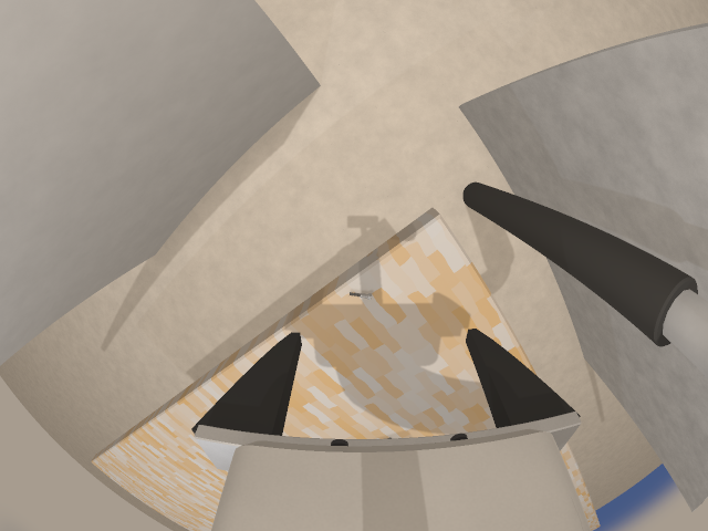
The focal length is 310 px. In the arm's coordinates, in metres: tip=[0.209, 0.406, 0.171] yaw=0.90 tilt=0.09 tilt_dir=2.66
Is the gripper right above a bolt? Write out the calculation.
Bolt: at (362, 295)
Going straight down, the gripper lands at: (379, 271)
Gap right in the picture ≈ -0.013 m
Gap up in the picture ≈ -0.018 m
Picture right, in the arm's axes = (cos(yaw), sin(yaw)) = (cos(0.90), sin(0.90)) = (0.622, 0.783)
Picture up, in the arm's axes = (-sin(yaw), cos(yaw)) = (-0.783, 0.622)
Move = gap right * picture right + gap up * picture up = -0.013 * (0.622, 0.783) + (-0.018) * (-0.783, 0.622) = (0.006, -0.021) m
Target = tip + move = (0.209, 0.406) + (0.006, -0.021) = (0.215, 0.385) m
Length of the move = sqrt(0.006^2 + (-0.021)^2) = 0.022 m
Lined up (within 0.02 m)? 0.022 >= 0.02, so no
